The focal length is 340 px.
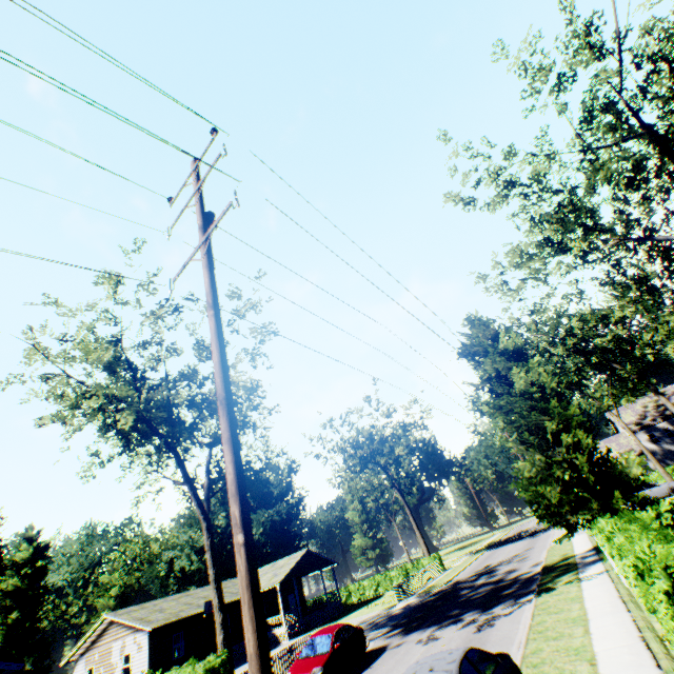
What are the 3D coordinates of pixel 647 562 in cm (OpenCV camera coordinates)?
(574, 418, 624)

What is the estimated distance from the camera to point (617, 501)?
1773cm

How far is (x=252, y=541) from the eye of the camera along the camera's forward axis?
350 centimetres

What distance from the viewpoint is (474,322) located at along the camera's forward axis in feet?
81.0

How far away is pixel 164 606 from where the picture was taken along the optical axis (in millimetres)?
30844

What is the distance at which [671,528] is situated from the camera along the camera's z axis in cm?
1308

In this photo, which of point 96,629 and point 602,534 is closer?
point 602,534

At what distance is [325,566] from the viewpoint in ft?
131

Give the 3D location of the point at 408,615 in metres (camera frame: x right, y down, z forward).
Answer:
(4.59, 18.00, 21.78)

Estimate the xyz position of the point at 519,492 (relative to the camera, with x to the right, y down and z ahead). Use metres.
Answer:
(11.72, 9.96, 21.61)

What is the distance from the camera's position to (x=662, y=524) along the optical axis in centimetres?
1320

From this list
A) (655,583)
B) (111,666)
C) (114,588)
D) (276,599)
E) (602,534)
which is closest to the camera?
(655,583)

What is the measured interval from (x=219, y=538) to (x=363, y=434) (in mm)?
27615

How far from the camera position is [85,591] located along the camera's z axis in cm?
6850

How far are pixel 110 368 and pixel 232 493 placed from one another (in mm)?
19457

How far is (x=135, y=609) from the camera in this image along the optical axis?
30109mm

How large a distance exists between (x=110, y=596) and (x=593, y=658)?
89229 millimetres

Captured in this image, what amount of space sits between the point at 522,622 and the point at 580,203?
2103cm

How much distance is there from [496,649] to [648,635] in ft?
16.0

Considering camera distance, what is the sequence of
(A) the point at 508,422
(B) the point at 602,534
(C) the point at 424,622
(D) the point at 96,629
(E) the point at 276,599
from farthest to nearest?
(E) the point at 276,599
(D) the point at 96,629
(A) the point at 508,422
(C) the point at 424,622
(B) the point at 602,534

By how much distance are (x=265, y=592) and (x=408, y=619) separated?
23.3 meters

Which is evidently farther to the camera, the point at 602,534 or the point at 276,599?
the point at 276,599
